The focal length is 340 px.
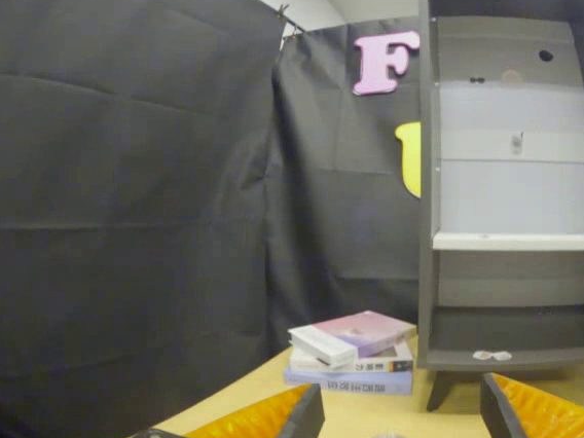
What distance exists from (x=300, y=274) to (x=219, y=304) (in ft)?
1.049

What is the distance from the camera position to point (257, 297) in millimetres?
1162

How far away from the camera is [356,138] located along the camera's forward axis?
1.118m

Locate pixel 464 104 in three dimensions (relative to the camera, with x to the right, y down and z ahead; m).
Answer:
(0.380, -0.307, 0.637)

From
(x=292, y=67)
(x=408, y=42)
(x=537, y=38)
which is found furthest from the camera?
(x=292, y=67)

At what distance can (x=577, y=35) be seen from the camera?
0.445 metres

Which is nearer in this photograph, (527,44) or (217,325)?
(527,44)

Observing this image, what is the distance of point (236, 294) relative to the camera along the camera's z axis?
1.108m

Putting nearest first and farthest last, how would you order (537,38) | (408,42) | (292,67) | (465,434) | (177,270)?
(465,434) < (537,38) < (177,270) < (408,42) < (292,67)

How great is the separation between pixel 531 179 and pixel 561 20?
52.5 centimetres

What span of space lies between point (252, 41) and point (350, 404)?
1402 millimetres

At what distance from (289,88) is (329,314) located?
3.210ft

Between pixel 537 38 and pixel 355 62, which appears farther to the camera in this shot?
pixel 355 62

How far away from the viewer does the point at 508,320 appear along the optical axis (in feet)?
1.664

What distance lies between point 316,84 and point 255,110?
0.272m

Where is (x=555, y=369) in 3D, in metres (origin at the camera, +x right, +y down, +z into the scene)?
(0.510, 0.375, 0.448)

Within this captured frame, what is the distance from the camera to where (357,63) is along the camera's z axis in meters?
1.189

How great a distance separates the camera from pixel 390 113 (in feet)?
3.558

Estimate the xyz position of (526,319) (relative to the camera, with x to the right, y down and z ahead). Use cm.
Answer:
(43.9, 23.3, 49.0)

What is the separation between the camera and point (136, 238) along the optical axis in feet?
2.753

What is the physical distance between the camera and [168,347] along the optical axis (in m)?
0.873

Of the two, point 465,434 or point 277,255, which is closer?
point 465,434

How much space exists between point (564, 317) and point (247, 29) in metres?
1.508
